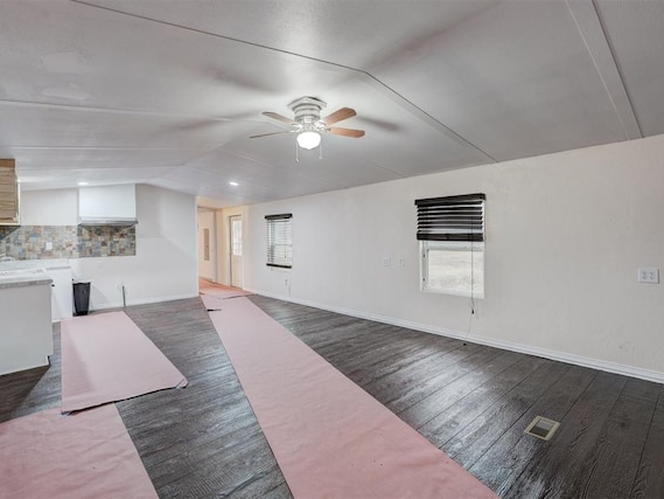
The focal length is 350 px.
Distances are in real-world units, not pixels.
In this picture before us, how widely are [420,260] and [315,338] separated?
181cm

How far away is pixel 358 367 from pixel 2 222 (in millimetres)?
4674

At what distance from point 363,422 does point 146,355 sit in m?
2.74

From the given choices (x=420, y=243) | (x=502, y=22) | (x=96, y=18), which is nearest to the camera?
(x=96, y=18)

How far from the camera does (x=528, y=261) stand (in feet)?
13.0

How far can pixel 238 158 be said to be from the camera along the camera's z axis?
4.49 metres

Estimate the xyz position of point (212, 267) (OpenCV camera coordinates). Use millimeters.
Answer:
(-3583, 525, 10389)

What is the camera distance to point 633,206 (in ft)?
10.7

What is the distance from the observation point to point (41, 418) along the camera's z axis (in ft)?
8.36

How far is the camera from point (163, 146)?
12.2 ft

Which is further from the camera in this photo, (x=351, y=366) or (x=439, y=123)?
(x=351, y=366)

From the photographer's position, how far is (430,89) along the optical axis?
242 centimetres

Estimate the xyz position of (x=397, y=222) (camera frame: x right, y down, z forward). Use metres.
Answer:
(0.96, -0.40, 5.23)

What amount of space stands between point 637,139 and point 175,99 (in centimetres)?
387

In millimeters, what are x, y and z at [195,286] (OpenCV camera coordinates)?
(-3189, 870, 8051)

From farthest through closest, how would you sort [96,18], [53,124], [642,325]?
[642,325], [53,124], [96,18]

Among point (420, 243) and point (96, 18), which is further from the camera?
point (420, 243)

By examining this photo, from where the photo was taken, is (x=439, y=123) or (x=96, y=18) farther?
(x=439, y=123)

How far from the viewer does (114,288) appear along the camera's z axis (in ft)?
22.8

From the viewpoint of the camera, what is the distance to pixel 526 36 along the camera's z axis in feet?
6.00

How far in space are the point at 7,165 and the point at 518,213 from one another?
5.33m

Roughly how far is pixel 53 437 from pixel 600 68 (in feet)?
13.6

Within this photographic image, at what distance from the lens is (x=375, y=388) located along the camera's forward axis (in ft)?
10.0
